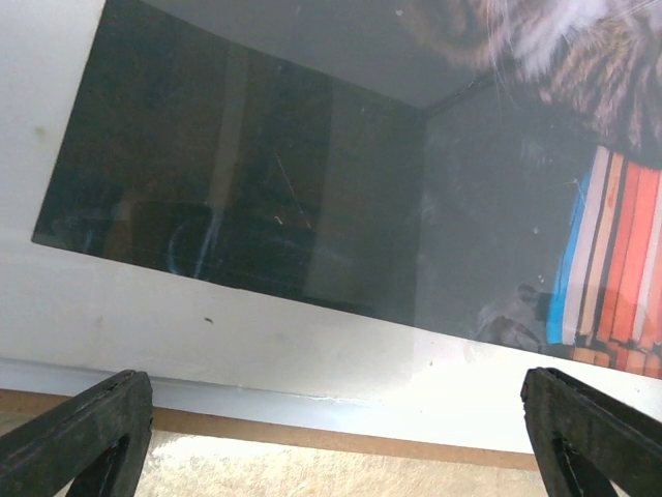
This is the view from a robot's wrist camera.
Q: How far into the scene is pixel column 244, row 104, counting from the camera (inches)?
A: From the lens, pixel column 244, row 104 is about 4.1 in away.
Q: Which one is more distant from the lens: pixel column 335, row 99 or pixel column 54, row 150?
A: Between pixel column 335, row 99 and pixel column 54, row 150, the more distant from the lens is pixel column 335, row 99.
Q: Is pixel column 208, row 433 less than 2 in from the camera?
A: no
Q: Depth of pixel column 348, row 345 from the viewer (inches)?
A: In camera coordinates, pixel column 348, row 345 has a depth of 4.7 in.
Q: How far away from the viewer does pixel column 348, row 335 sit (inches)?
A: From the viewpoint of this photo, pixel column 348, row 335 is 4.7 in away.
